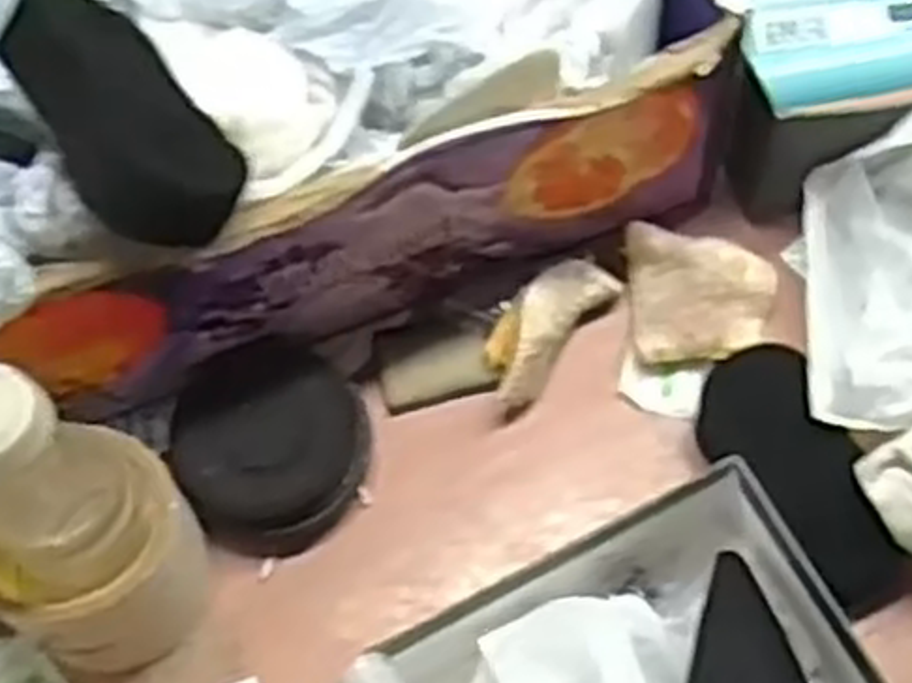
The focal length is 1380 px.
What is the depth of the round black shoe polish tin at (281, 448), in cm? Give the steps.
Opposite edges: (268, 339), (268, 557)
Physical size: about 10.3 cm
Size in pixels = 557 - 339 = 218 px
Depth = focal length * physical size / size in pixels = 1380 * 10.3 / 218 = 65.2 cm
